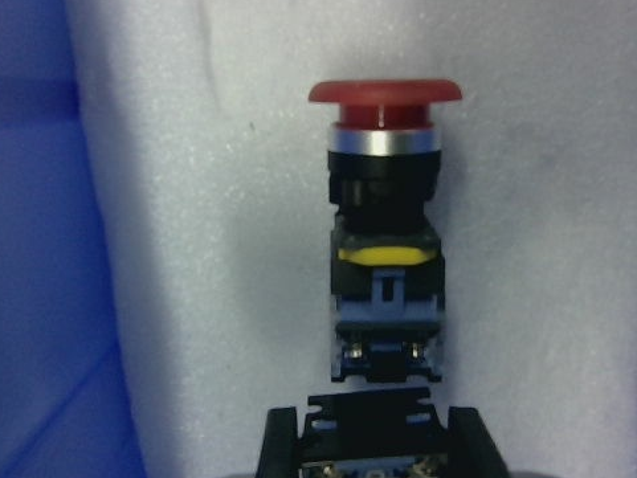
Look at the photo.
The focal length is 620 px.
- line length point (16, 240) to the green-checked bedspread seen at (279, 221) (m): Green-checked bedspread not visible.
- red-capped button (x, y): (386, 174)
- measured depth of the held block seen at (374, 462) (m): 0.141
